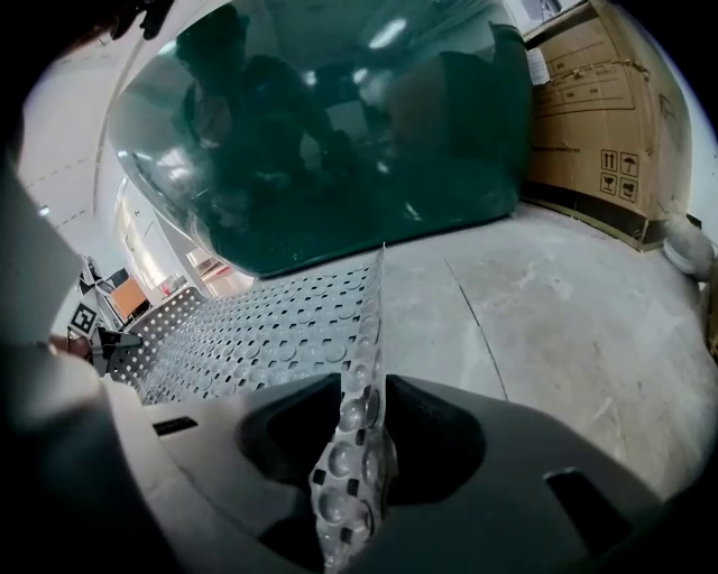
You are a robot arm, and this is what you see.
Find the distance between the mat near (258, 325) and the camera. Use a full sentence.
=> The image puts the mat near (258, 325) at a depth of 9.1 inches.
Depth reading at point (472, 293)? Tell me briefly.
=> Along the camera's viewing axis, point (472, 293) is 6.7 inches out.
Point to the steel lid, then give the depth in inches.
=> No steel lid in view, so I can't say.
